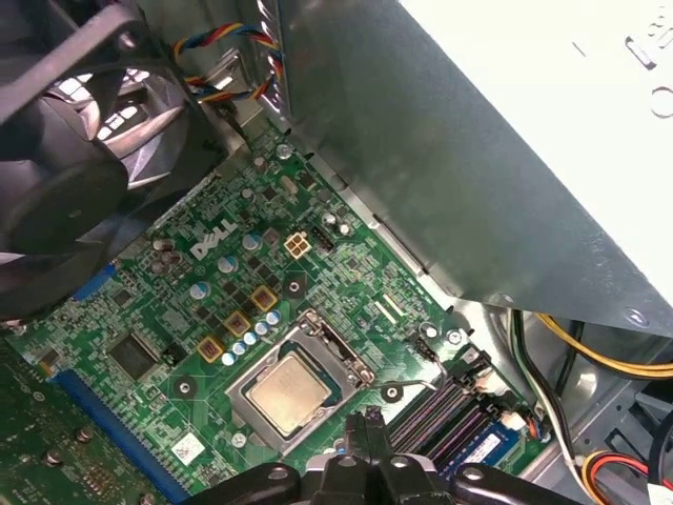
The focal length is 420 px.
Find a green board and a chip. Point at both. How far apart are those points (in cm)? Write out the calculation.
Green board: at (361, 288), depth ~ 22.0 cm
Chip: at (131, 355), depth ~ 20.8 cm
Gap across the image ~ 12.0 cm
Depth gap = 22.0 - 20.8 = 1.2 cm
Distance = sqrt(gap across the image**2 + depth gap**2) = sqrt(12.0**2 + 1.2**2) = 12.1 cm
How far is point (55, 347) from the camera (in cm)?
20.7
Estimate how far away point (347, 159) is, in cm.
19.3
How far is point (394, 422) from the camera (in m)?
0.217
